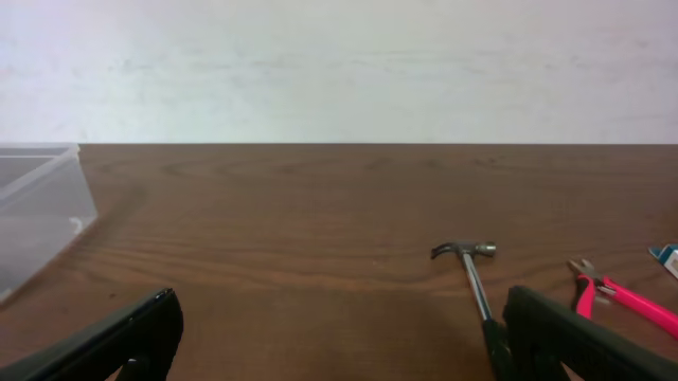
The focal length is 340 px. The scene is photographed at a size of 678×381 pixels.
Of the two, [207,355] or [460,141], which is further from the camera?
[460,141]

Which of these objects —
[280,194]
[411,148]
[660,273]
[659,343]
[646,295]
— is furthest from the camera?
[411,148]

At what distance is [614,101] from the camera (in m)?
0.537

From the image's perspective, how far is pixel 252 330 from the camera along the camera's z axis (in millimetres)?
287

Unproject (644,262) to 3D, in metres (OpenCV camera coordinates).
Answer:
(0.306, 0.073, 0.337)

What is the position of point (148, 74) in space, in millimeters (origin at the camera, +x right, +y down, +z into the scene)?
(-311, -191, 567)

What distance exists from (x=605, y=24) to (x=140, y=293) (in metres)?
0.679

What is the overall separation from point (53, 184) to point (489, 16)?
0.583m

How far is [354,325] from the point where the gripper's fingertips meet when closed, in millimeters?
209

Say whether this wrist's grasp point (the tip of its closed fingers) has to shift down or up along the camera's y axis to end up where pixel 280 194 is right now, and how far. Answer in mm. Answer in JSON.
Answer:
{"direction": "up", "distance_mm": 28}

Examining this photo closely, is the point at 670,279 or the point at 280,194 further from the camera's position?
the point at 280,194

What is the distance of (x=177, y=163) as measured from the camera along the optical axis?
569 mm

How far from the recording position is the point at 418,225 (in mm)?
401

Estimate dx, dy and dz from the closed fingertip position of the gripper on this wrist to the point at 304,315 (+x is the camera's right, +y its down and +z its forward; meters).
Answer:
(-0.027, 0.075, 0.203)

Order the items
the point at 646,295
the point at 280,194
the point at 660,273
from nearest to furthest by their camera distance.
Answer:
the point at 646,295 < the point at 660,273 < the point at 280,194

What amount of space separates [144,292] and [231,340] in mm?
112

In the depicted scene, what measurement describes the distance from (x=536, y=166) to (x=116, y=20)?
68.4 centimetres

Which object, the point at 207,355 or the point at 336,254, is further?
the point at 336,254

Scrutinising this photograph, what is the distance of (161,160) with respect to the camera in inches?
22.97

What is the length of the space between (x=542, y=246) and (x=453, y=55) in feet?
1.007

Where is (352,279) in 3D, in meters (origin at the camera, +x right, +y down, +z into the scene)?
(0.016, 0.088, 0.333)

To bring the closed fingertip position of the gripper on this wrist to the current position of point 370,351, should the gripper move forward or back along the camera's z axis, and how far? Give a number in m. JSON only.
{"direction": "forward", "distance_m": 0.171}

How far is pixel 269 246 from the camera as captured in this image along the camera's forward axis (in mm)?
380

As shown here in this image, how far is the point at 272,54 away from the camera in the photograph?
53.4cm

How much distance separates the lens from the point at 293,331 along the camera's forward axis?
11.20 inches

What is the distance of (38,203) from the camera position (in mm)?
338

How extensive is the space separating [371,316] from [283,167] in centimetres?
31.0
